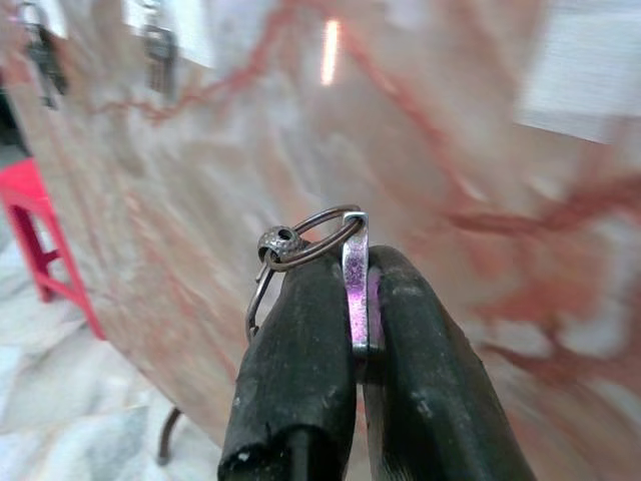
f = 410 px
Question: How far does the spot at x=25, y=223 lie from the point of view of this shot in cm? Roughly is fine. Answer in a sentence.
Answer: In this image, the depth of the spot at x=25, y=223 is roughly 106 cm.

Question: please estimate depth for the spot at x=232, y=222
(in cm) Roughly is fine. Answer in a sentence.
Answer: From the viewpoint of this photo, the spot at x=232, y=222 is 34 cm away.

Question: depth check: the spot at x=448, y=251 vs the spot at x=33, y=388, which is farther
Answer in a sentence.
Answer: Comparing the spot at x=33, y=388 and the spot at x=448, y=251, the more distant object is the spot at x=33, y=388.

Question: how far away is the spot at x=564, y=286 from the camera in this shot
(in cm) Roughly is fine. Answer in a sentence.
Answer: In this image, the depth of the spot at x=564, y=286 is roughly 19 cm.

